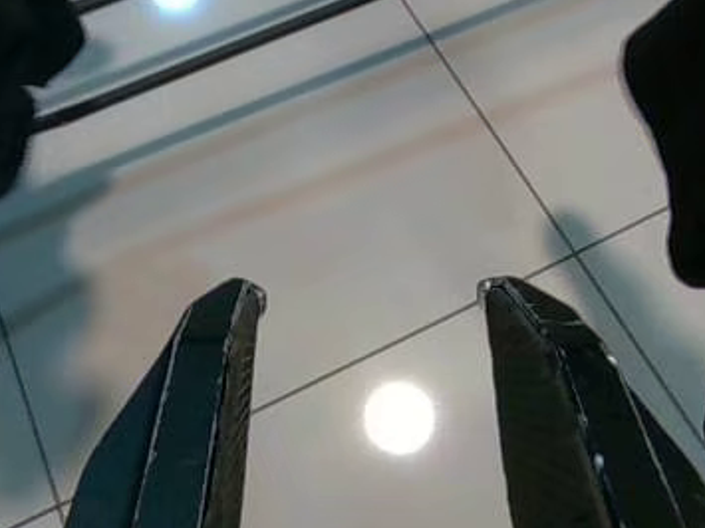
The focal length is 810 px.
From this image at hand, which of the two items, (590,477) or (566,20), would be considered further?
(566,20)

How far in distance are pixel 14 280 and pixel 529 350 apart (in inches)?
33.09

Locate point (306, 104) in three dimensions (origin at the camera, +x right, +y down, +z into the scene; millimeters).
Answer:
(-52, -180, 892)

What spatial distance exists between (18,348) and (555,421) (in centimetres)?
82.5

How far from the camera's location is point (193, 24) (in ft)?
3.018

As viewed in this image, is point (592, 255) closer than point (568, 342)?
No

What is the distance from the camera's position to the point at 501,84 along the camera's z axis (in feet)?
2.918

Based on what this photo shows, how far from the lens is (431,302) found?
2.716 ft

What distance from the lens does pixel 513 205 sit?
85.3 centimetres

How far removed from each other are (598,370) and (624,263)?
2.575 ft

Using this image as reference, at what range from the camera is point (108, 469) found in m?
0.078

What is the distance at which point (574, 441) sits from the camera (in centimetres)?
7.9

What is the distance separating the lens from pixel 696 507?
0.076 meters

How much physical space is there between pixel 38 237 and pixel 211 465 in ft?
2.784

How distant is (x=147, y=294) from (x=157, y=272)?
25 millimetres

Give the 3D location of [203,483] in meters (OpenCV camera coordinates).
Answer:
(-0.013, 0.019, 0.073)

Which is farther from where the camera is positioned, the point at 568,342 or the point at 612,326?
the point at 612,326

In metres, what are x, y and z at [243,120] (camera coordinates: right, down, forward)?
(-0.123, -0.162, 0.889)

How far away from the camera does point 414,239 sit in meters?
0.846

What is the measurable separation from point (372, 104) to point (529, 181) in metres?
0.191

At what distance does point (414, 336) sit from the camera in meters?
0.820
